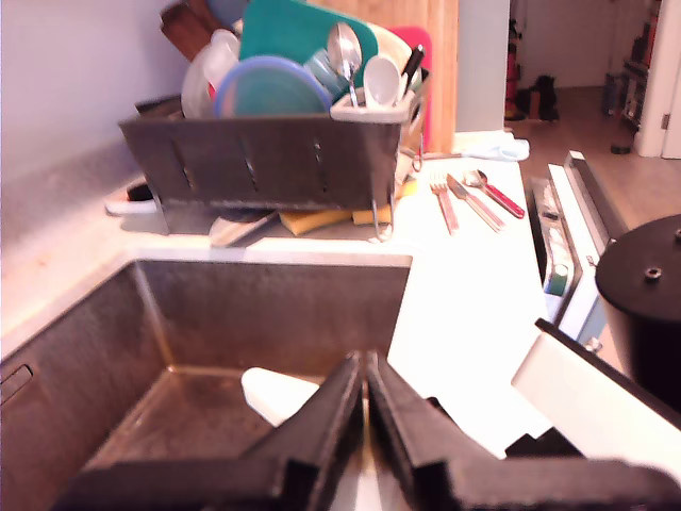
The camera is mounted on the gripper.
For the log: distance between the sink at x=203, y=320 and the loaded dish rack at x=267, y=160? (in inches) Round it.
Approx. 10 inches.
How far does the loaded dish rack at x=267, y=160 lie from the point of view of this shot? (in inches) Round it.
Approx. 22 inches.
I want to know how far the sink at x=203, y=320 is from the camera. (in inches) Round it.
Approx. 26 inches.
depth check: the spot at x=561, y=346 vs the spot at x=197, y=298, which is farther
The spot at x=197, y=298.
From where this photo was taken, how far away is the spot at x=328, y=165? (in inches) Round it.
Approx. 21 inches.
